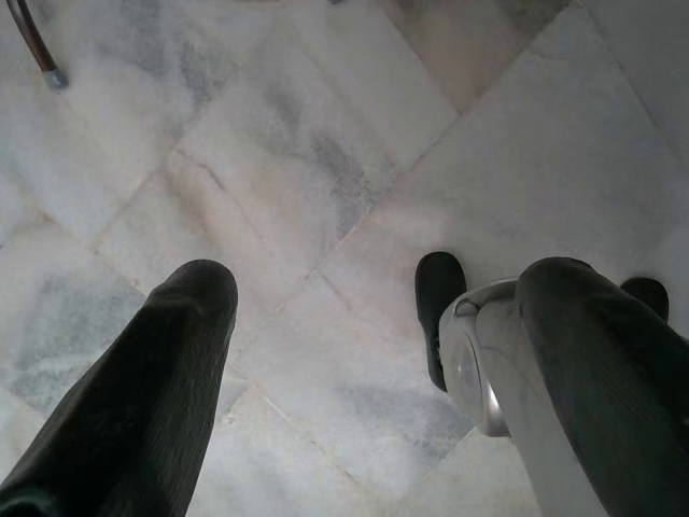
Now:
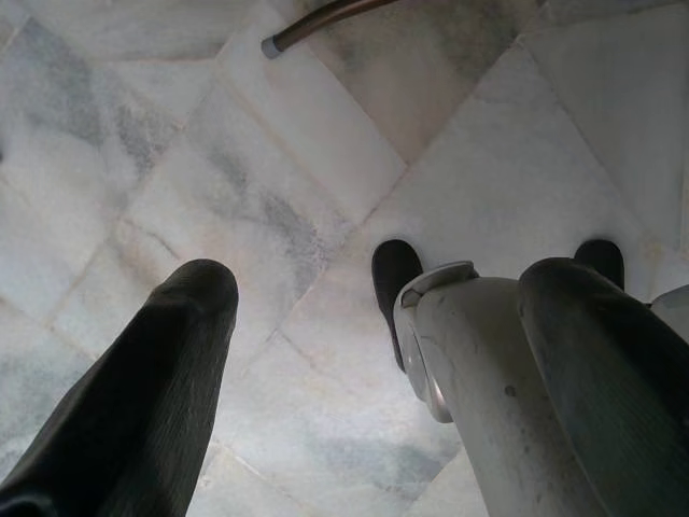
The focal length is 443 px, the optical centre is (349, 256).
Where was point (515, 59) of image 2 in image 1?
[573, 17]
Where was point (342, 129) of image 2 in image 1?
[397, 75]
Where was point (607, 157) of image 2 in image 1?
[661, 119]
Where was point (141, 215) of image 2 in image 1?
[194, 147]
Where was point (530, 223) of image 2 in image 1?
[578, 179]
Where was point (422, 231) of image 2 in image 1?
[469, 180]
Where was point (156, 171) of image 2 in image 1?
[213, 105]
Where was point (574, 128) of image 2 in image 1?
[629, 88]
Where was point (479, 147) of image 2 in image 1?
[531, 100]
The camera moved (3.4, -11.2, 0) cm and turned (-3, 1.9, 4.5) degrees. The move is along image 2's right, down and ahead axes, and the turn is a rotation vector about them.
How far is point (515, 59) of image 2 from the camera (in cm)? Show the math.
Match in image 1: (573, 17)
Lens distortion: small
Corrected for the turn = (573, 17) rotated by (3, -1.9, -4.5) degrees = (541, -27)
Shift in y = -27 - 59 = -86 px
Pixels from centre = -27 - 256 = -283 px
Depth = (focal length * move down - pixels from centre * move ahead) / shift = (443 * (-11.2) - (-283) * 0) / (-86) = (-4961.6 - 0) / (-86) = -4961.6 / (-86) = 57.7 cm
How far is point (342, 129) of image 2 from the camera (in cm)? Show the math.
Match in image 1: (397, 75)
Lens distortion: small
Corrected for the turn = (397, 75) rotated by (3, -1.9, -4.5) degrees = (368, 45)
Shift in y = 45 - 129 = -84 px
Pixels from centre = 45 - 256 = -211 px
Depth = (focal length * move down - pixels from centre * move ahead) / shift = (443 * (-11.2) - (-211) * 0) / (-84) = (-4961.6 - 0) / (-84) = -4961.6 / (-84) = 59.1 cm
